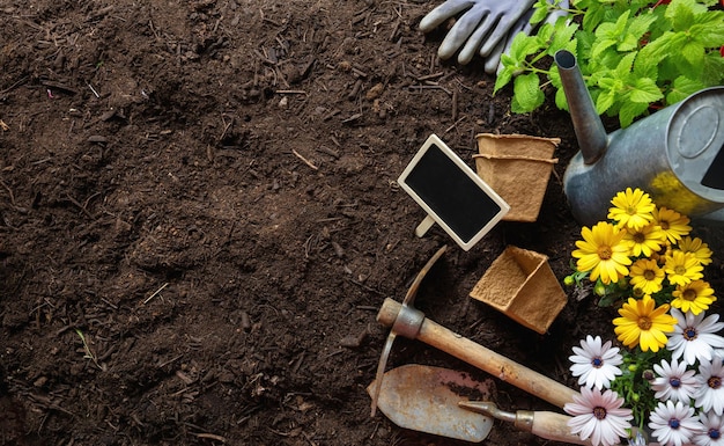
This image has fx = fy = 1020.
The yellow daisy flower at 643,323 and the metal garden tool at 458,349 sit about 20.0 cm from each other.
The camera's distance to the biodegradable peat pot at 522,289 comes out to 99.9 cm.
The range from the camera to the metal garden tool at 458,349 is 102.0 cm.
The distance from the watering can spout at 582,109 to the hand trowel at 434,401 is 33.3 cm.
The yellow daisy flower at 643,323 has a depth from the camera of 89.6 cm.
